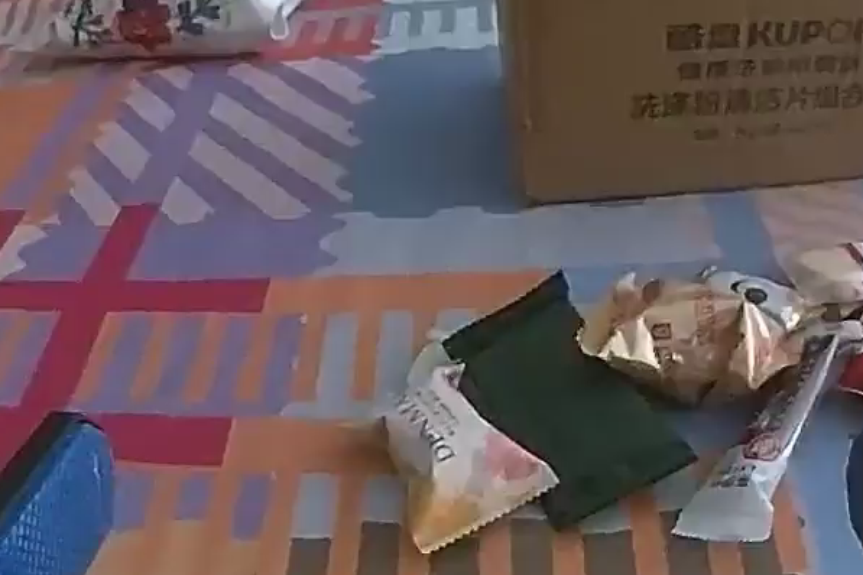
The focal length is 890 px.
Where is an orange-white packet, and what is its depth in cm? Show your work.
Position in the image: (457, 458)
Opposite edges: (393, 406), (495, 521)
Span in the image = sqrt((495 - 393)^2 + (521 - 406)^2) = 154 px
Actual span: about 5.1 cm
Depth = focal length * actual span / span in the image = 890 * 5.1 / 154 = 29.5 cm
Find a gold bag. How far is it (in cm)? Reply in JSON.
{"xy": [696, 343], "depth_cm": 30.0}
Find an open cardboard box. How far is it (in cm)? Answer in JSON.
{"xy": [739, 25], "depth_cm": 38.0}
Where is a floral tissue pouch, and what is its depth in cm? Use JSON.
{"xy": [190, 3], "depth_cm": 59.4}
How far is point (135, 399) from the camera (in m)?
0.34
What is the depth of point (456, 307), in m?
0.38
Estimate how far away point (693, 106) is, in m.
0.40
